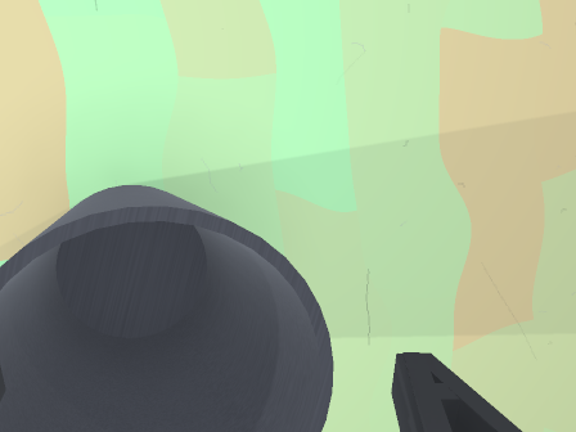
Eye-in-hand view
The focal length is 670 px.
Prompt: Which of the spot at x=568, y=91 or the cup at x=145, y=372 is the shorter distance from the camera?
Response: The cup at x=145, y=372.

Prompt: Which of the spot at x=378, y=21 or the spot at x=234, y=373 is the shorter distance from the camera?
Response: The spot at x=234, y=373.

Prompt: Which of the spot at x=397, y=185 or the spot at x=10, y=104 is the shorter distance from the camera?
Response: The spot at x=10, y=104.

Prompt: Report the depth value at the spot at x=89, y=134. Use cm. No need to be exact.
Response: 21 cm.

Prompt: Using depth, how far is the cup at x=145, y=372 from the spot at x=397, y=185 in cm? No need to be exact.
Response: 11 cm.

